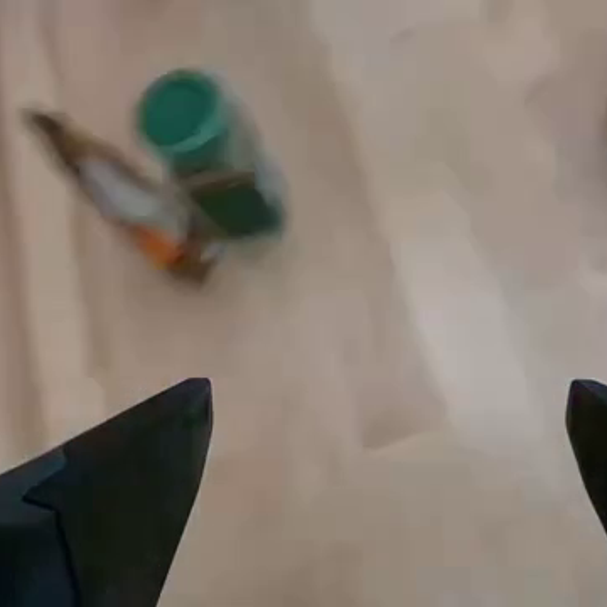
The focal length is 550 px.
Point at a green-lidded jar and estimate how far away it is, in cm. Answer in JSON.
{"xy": [198, 132], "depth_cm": 24.1}
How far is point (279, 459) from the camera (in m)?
0.304
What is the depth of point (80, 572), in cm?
6.3
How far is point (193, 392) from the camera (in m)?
0.098
